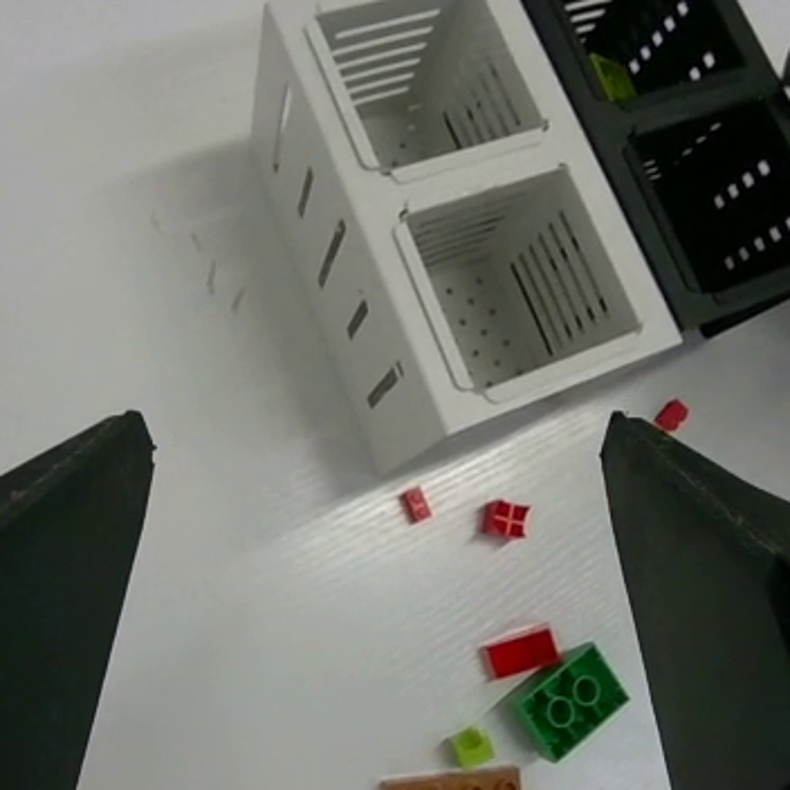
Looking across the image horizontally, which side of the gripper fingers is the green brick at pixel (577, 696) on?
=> Right.
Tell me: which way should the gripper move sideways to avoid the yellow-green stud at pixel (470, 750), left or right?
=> Left.
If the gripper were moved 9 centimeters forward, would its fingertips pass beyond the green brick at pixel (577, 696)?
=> Yes.
